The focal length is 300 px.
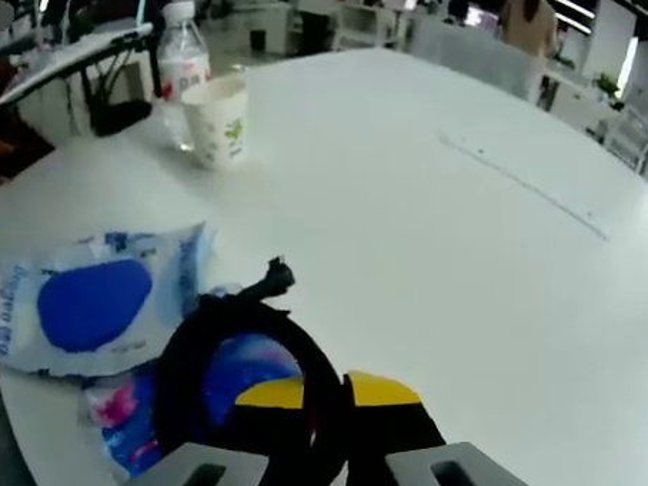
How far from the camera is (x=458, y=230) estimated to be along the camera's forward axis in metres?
0.259

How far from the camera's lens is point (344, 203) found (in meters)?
0.271

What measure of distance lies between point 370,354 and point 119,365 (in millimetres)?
150

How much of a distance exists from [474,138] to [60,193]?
1.902 ft

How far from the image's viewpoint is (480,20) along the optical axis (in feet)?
7.291

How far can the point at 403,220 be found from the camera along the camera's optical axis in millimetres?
261

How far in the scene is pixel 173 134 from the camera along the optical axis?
309mm

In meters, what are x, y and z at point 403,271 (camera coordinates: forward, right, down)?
(0.221, 0.059, 0.021)

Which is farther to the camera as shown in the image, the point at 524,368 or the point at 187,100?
the point at 187,100

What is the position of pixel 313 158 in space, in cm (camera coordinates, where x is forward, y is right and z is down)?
(32.0, -1.1, -9.1)

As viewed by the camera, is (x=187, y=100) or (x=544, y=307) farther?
(x=187, y=100)

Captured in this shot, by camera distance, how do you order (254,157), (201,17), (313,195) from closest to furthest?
(313,195) < (254,157) < (201,17)

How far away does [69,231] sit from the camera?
0.220m

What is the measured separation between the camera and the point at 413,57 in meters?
0.849

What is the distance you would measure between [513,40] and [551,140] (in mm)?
2097

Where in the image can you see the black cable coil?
[221,359]

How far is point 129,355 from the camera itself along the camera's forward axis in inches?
5.50

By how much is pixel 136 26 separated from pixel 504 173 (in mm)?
570
